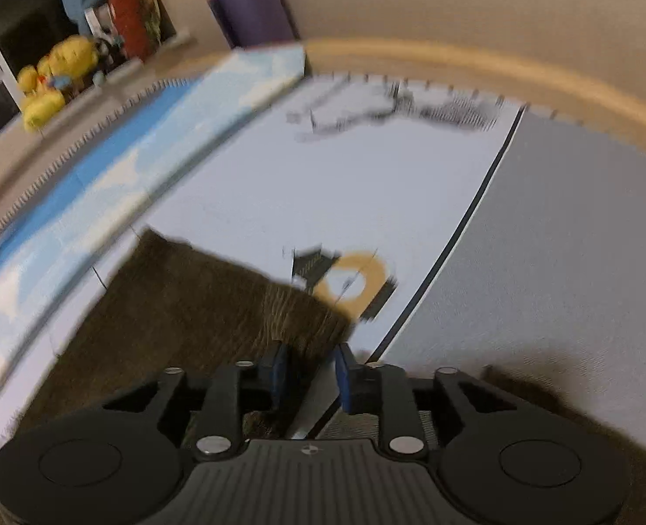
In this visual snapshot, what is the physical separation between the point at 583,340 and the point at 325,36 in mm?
1083

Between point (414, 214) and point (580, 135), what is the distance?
233 mm

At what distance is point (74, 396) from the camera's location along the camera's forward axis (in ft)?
0.68

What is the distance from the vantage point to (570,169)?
0.23 metres

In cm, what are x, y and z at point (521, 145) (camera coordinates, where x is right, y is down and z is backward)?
(19.5, -11.7, -26.6)

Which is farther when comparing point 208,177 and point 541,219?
point 208,177

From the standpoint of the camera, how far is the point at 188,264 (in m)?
0.27

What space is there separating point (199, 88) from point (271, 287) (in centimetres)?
52.6

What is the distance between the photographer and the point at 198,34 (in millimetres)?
913

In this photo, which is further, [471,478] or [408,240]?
[408,240]

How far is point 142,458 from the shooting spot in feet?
0.15

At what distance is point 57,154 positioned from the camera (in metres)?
0.76

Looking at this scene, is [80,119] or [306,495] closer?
[306,495]

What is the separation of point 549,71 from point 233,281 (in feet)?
1.36

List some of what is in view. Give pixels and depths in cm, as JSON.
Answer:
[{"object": "pants", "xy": [209, 303], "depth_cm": 23.2}]

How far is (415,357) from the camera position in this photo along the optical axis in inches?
6.94

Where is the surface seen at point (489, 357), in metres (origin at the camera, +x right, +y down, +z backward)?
(0.095, 0.053, -0.164)

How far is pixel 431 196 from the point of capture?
0.25 meters
